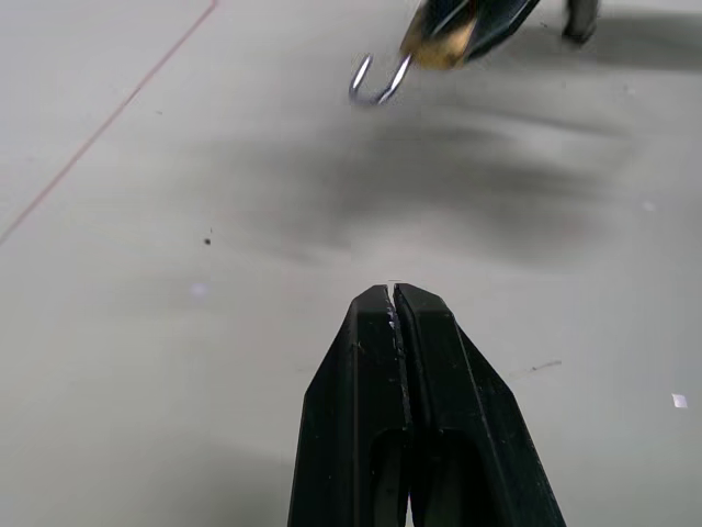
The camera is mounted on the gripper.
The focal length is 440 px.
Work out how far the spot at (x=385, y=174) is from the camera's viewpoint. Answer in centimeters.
21

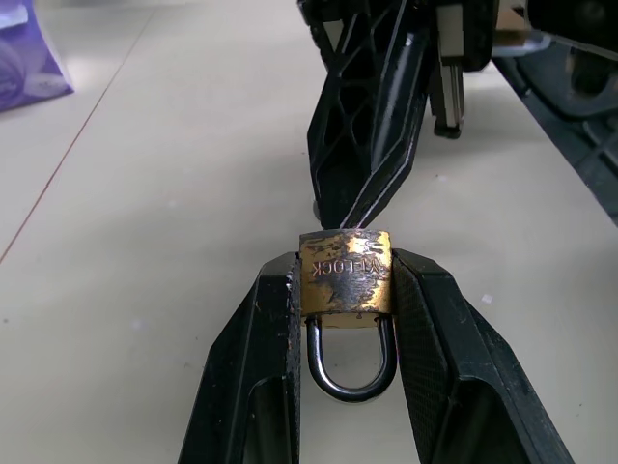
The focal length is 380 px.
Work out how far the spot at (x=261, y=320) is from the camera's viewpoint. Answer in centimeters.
7

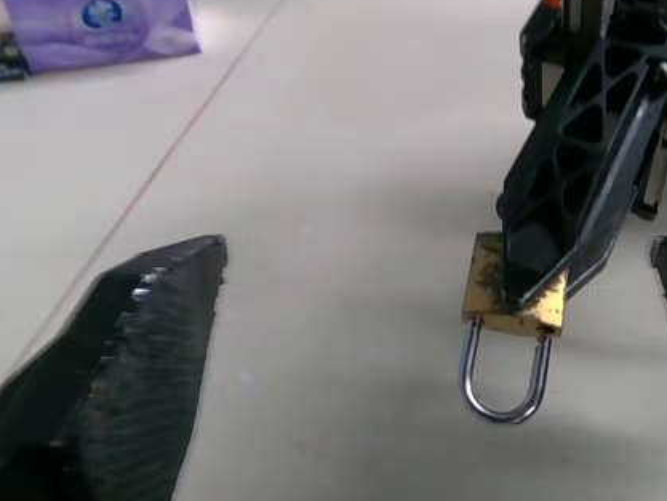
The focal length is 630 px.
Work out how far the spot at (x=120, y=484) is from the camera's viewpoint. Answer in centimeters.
7

